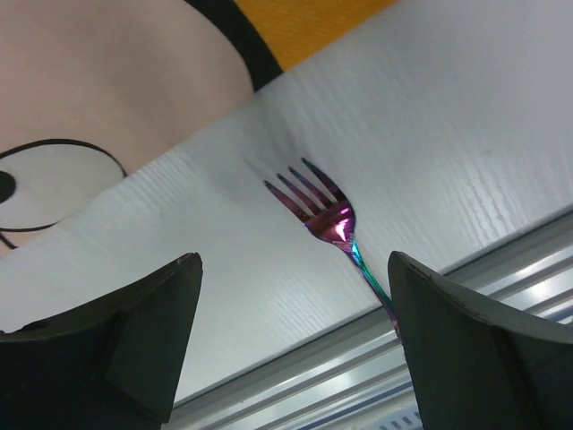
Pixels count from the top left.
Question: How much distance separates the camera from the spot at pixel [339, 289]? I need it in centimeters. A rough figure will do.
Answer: 21 cm

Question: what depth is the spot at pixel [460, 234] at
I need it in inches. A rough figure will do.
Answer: 8 in

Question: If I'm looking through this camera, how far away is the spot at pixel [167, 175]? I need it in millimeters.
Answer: 162 mm

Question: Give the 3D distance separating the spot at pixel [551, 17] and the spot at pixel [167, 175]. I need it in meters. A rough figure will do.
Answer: 0.17 m

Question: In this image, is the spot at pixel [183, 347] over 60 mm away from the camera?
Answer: yes

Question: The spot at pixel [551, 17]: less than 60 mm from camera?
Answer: no

